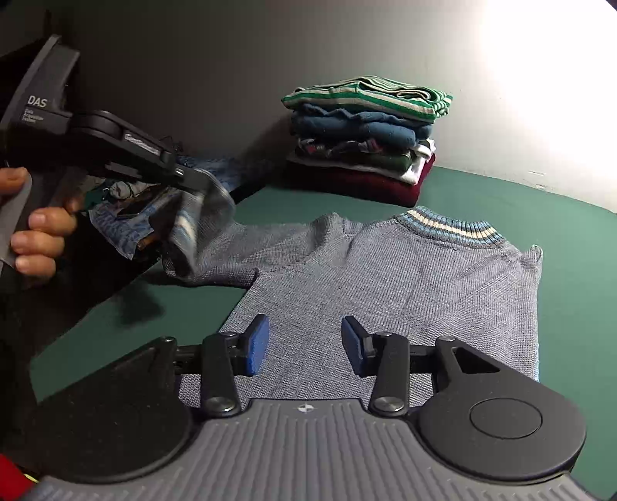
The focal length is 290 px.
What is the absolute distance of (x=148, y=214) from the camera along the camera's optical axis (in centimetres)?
57.4

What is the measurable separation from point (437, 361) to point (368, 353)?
0.077ft

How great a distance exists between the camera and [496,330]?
21.3 centimetres

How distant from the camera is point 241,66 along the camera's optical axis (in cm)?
68.7

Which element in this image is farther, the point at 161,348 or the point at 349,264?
the point at 349,264

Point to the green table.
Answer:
[571, 239]

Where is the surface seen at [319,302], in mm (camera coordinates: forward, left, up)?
(296, -12, -54)

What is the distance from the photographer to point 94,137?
0.400 feet

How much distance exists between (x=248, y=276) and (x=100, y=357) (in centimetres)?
21.0

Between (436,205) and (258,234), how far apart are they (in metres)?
0.298

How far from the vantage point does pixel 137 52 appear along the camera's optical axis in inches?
31.95

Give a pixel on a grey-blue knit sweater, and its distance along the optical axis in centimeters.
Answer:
(405, 285), 30.5 centimeters

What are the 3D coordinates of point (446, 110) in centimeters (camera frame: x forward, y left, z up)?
(46.3, -26.8, 27.1)

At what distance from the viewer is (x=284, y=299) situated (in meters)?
0.302

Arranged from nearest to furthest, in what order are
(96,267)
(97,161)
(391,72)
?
(97,161) → (391,72) → (96,267)

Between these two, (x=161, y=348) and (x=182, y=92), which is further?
(x=182, y=92)

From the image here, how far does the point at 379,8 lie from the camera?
0.446 meters

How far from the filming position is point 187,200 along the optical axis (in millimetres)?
241

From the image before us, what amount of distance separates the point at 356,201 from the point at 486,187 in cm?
27.9
